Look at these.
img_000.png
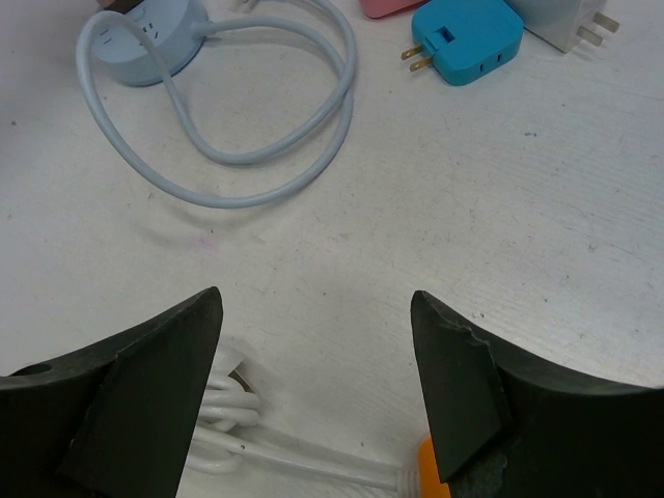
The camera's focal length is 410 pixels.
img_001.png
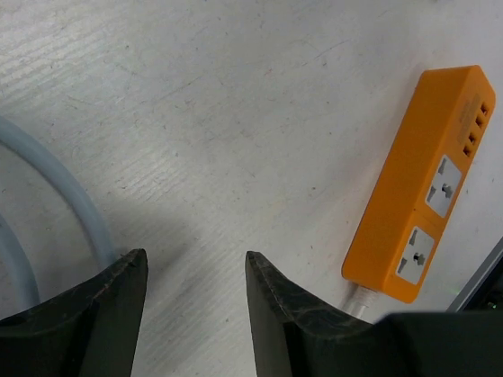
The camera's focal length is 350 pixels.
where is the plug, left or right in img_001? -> Right.
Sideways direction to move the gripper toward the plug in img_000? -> Right.
